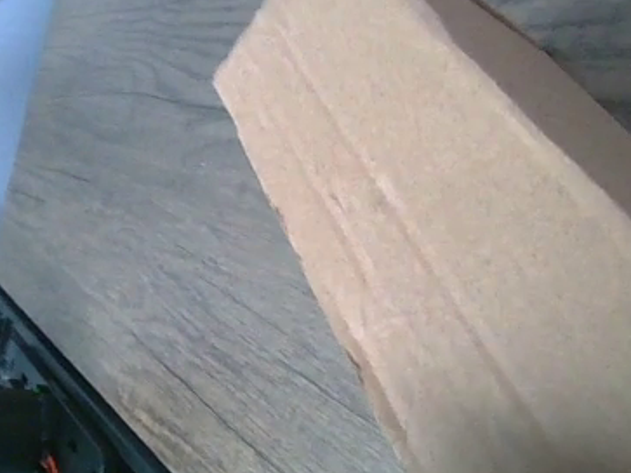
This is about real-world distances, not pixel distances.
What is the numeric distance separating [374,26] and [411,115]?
25 mm

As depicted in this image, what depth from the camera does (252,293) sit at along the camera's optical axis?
31.0 cm

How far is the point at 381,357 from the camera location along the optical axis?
12.2cm

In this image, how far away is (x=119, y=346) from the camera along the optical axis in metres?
0.40

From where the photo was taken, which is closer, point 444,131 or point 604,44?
point 444,131

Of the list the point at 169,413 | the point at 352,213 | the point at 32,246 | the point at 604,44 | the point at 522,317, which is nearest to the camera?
the point at 522,317

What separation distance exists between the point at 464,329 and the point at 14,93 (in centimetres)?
67.1

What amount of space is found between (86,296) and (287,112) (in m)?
0.33

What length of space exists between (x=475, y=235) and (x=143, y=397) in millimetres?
293

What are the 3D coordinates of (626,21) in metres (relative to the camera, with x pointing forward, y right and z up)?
(0.206, 0.087, 0.060)

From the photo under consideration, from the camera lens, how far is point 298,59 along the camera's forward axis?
159 millimetres

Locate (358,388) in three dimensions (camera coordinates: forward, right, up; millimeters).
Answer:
(250, 16, -56)

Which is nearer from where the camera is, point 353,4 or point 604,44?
point 353,4

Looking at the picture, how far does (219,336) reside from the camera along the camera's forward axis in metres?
0.32

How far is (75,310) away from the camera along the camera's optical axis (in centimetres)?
45.8

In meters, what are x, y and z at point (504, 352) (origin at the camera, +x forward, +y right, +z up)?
(0.105, 0.029, -0.018)

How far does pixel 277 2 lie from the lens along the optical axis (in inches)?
6.76

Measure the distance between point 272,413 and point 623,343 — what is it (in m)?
0.21

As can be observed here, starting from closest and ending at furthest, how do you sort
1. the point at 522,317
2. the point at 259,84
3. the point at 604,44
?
the point at 522,317 < the point at 259,84 < the point at 604,44

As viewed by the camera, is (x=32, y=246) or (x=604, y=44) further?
(x=32, y=246)

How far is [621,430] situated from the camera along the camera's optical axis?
9.1cm

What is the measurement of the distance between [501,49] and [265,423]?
0.19m

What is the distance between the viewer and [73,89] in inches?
21.22
